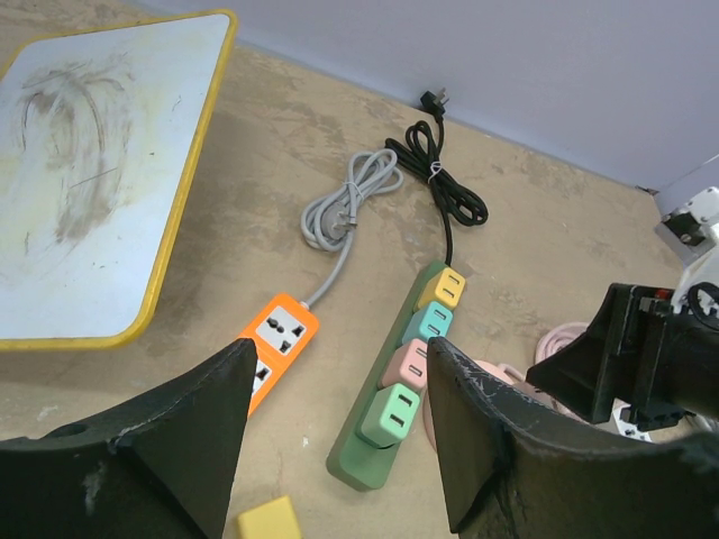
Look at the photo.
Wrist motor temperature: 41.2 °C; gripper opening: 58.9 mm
(1) What's the camera depth reading for the point at (480, 33)? (in cm)
Solution: 59.4
(2) Are the camera and the point at (82, 168) less than 23 cm apart? Reply YES or NO.
Solution: NO
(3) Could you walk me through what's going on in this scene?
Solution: Two power strips, one orange and white and one green with colourful socket blocks, lie on a tan surface with their cords bundled up. A white board with a yellow rim and dark smudges is at the upper left, and a pale wall rises behind. Dark gripper fingers reach in from the bottom, and another black gripper-like device is at the right.
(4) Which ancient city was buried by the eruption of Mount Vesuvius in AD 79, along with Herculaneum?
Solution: Pompeii
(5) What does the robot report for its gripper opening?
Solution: The gripper opening is 58.9 mm.
(6) the depth at the orange strip @ (271, 338)? (in cm)
Solution: 36.8
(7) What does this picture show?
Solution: It shows a robot gripper's view of two colourful power strips with coiled cords on a tan surface, beside a smudged white board with a yellow rim.
(8) If you stretched a string from the green strip @ (357, 463) straight to the point at (480, 33), how long would it be? (in cm)
Solution: 56.4
